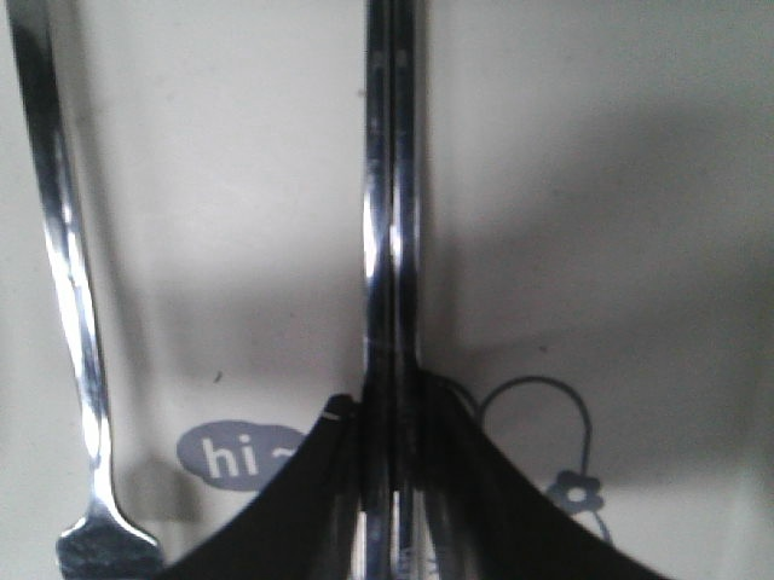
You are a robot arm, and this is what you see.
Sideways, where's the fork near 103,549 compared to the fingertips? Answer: left by 6.0 cm
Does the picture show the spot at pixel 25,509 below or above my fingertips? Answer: below
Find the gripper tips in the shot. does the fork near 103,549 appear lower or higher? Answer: lower
